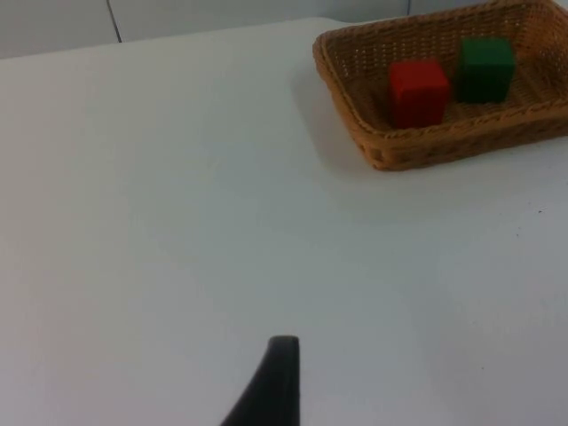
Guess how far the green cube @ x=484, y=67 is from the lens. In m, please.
Approximately 0.561 metres.
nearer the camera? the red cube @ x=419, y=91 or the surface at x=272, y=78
The red cube @ x=419, y=91.
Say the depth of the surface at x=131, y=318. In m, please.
0.454 metres.
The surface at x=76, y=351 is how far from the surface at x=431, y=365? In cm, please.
Just about 27.8 centimetres.
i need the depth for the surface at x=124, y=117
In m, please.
I'd say 0.625 metres.
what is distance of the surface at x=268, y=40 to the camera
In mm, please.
718 millimetres, roughly.
